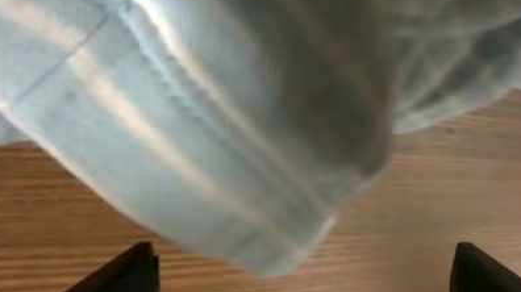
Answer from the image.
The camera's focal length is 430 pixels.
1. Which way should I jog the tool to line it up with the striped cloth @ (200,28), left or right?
left
